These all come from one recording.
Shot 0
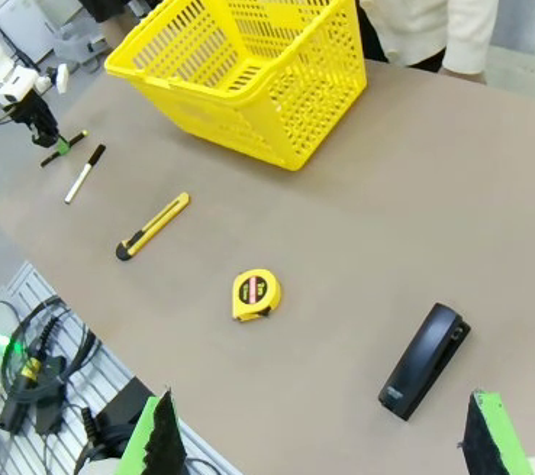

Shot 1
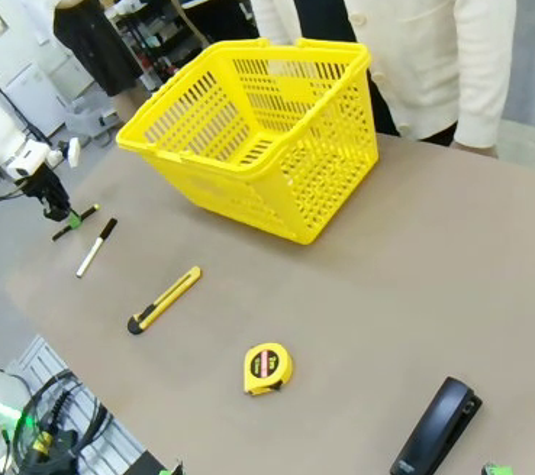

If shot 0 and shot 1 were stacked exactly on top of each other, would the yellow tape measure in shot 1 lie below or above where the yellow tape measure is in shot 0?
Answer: below
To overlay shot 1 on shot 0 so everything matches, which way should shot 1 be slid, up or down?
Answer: up
